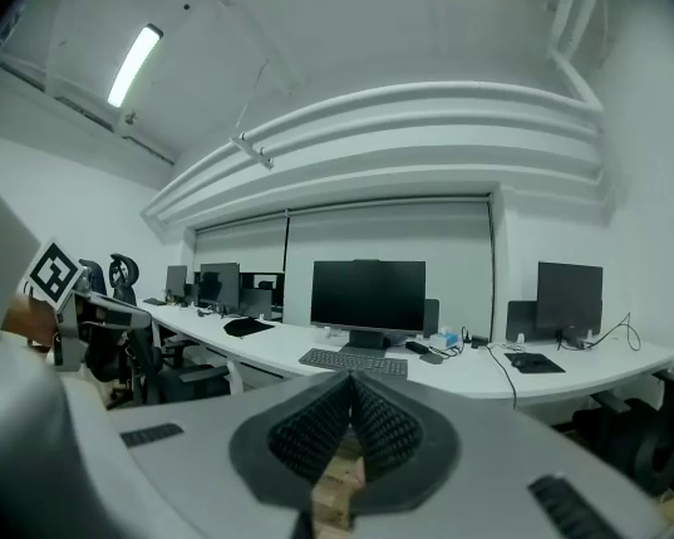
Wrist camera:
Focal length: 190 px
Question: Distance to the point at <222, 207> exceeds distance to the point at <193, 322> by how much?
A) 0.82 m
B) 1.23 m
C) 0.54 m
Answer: A

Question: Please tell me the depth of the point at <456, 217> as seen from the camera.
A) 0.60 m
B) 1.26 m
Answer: B

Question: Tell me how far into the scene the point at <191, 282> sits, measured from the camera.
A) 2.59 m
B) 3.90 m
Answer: A

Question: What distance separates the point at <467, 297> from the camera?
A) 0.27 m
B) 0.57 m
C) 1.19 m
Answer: C

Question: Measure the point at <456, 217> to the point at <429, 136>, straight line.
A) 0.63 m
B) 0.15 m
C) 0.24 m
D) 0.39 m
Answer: A

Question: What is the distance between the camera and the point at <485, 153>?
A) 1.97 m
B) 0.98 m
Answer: B

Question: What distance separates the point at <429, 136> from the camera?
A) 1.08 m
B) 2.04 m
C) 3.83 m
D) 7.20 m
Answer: A

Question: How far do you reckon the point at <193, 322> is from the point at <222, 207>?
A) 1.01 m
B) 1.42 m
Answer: B

